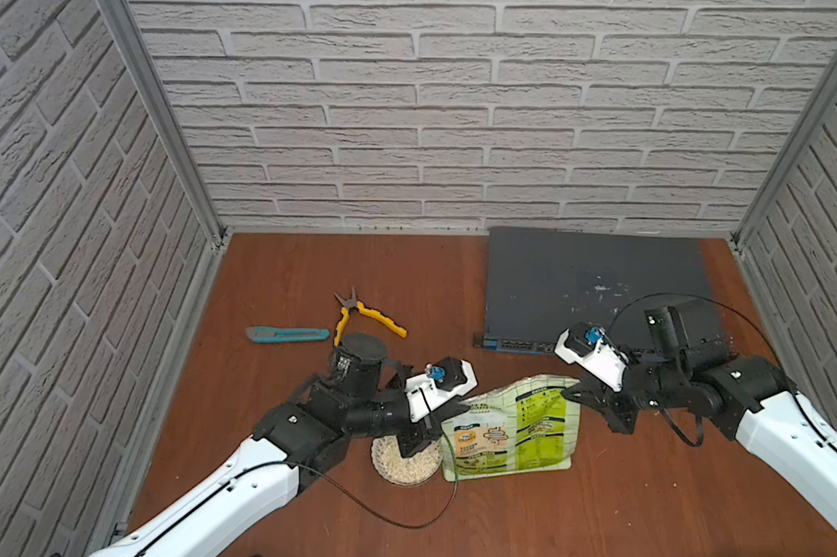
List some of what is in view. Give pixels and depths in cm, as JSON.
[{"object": "teal handled tool", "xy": [257, 334], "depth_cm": 104.7}]
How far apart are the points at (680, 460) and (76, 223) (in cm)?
100.8
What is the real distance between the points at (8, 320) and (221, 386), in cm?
36.5
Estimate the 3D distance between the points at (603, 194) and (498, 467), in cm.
64.0
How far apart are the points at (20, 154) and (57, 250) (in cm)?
13.6
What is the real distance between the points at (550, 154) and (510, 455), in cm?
60.5
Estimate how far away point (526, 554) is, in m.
0.819
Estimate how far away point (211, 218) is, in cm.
121.4
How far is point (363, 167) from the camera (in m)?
1.141
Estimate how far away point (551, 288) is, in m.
1.097
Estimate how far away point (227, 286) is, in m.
1.156
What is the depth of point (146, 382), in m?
1.017
